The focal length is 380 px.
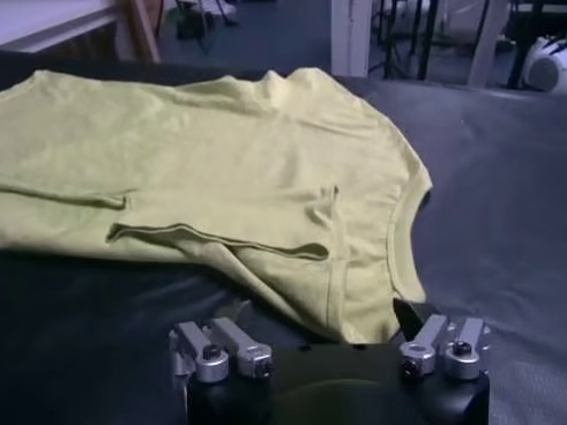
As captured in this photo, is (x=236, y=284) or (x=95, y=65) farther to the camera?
(x=95, y=65)

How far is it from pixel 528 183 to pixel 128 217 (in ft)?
1.194

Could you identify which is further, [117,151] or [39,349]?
[117,151]

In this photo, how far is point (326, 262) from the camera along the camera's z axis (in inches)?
10.96

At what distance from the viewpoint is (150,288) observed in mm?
283

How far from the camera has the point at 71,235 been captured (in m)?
0.317

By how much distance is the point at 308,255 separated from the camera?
28.6cm

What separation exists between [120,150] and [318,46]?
3158 millimetres

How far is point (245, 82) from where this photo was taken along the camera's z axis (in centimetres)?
50.5

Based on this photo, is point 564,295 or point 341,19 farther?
point 341,19

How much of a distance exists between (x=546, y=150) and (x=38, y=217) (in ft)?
1.648

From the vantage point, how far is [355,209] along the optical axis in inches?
12.87

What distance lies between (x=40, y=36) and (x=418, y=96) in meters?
0.906

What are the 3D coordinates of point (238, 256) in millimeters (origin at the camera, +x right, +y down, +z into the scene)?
(-34, 34, 290)

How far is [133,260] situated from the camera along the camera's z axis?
30.1 cm

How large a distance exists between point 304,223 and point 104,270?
0.160 m

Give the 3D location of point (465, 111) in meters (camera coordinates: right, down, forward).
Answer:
(0.231, -0.127, 0.467)

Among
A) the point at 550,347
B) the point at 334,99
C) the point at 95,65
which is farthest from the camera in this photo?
the point at 95,65

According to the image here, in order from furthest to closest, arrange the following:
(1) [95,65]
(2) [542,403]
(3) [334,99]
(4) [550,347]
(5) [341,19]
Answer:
(5) [341,19] → (1) [95,65] → (3) [334,99] → (4) [550,347] → (2) [542,403]

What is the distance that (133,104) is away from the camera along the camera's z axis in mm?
516

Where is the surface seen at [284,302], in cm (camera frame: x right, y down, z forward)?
(0.1, 6.1, 25.7)

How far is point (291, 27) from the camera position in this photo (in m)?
3.735

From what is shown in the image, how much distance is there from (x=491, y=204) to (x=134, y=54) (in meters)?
1.269
